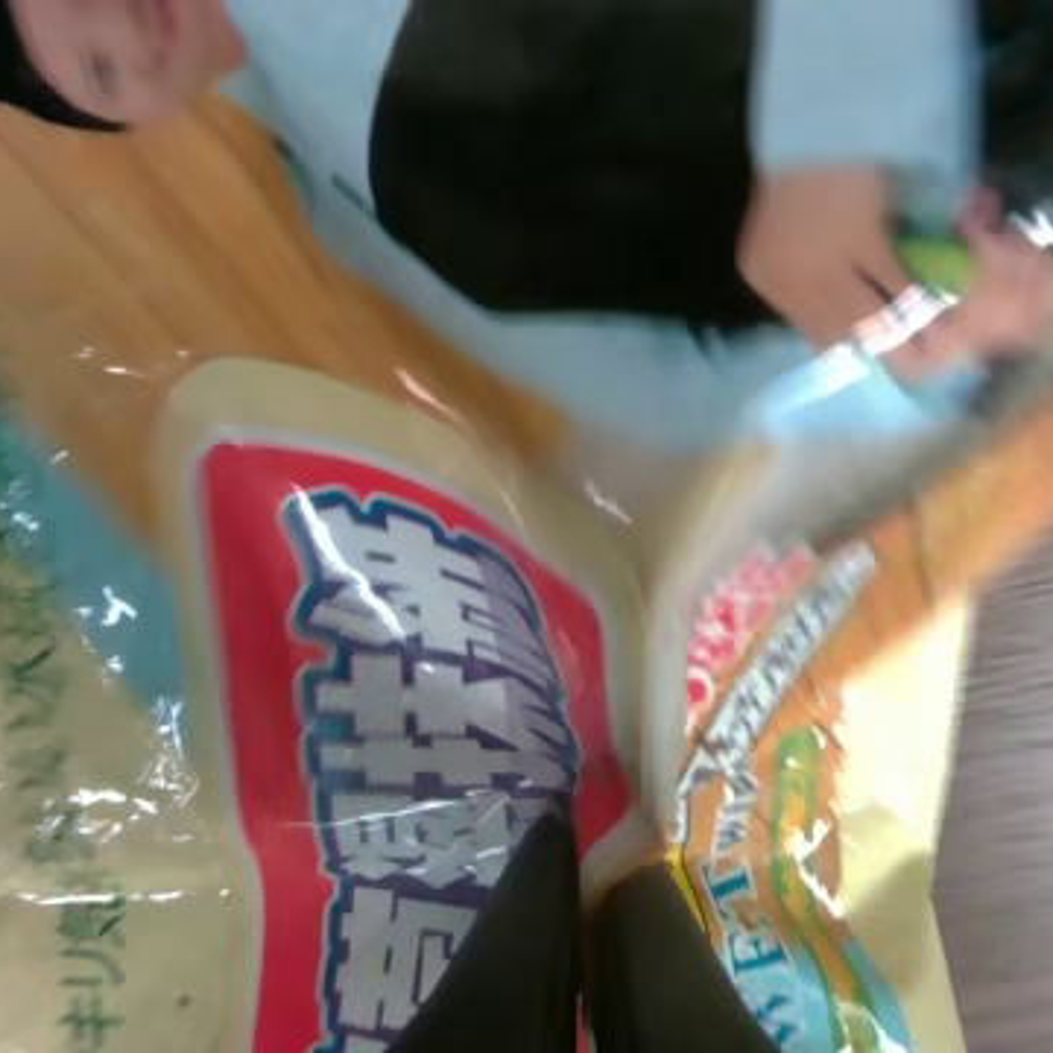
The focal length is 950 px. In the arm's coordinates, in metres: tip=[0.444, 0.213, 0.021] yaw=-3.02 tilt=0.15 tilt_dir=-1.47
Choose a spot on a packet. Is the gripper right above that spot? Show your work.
Packet: at (428, 595)
Where the gripper would land: (584, 767)
Offset right in the picture: about -0.019 m
Offset up in the picture: about 0.020 m
Picture right, in the arm's axes = (cos(yaw), sin(yaw)) = (cos(-3.02), sin(-3.02)) = (-0.993, -0.121)
Picture up, in the arm's axes = (-sin(yaw), cos(yaw)) = (0.121, -0.993)
Move = offset right * picture right + offset up * picture up = -0.019 * (-0.993, -0.121) + 0.020 * (0.121, -0.993) = (0.021, -0.018) m
Goal = tip + move = (0.444, 0.213) + (0.021, -0.018) = (0.465, 0.195) m
Distance to move = sqrt(0.021^2 + (-0.018)^2) = 0.028 m
Lined up (within 0.02 m)? 0.028 >= 0.02, so no
